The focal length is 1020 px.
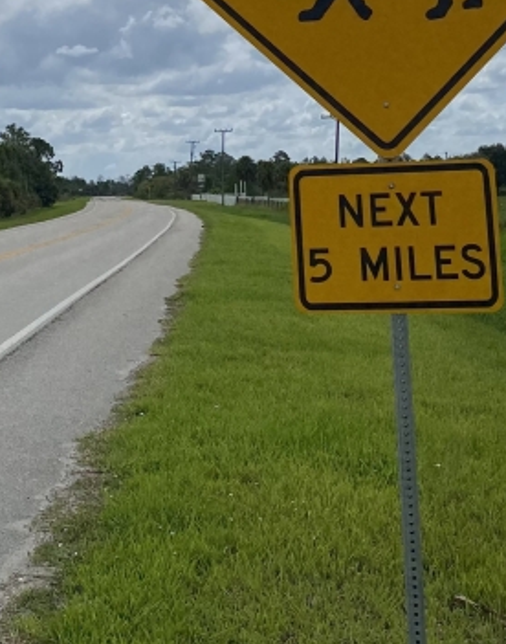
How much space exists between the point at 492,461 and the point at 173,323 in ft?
22.2

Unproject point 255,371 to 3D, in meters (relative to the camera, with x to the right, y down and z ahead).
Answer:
(0.02, 0.43, 9.06)

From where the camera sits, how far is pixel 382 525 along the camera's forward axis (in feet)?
16.3

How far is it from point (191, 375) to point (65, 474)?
2.82 meters

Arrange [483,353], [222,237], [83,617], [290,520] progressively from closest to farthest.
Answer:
[83,617], [290,520], [483,353], [222,237]

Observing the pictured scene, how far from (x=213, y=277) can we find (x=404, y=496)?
15.6 meters

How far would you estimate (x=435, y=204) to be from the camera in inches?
110

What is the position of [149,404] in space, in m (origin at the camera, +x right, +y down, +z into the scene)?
(-0.78, 0.62, 7.72)

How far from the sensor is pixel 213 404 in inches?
303

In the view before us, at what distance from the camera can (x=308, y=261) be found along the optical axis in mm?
2885

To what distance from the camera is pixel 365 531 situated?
4876 mm

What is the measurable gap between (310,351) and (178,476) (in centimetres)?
487

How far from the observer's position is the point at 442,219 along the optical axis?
110 inches

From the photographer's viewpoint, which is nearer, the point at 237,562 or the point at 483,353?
the point at 237,562

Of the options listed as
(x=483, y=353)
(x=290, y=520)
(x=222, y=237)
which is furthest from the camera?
(x=222, y=237)

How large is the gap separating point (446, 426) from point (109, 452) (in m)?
2.28

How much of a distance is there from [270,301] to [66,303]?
2929 mm

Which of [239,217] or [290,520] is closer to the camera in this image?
[290,520]

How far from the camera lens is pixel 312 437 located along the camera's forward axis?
6540 millimetres

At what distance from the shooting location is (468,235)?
9.18ft

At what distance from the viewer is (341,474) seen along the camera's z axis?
5807mm

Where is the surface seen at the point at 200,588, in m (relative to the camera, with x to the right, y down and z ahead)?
(-0.21, 1.07, 4.20)
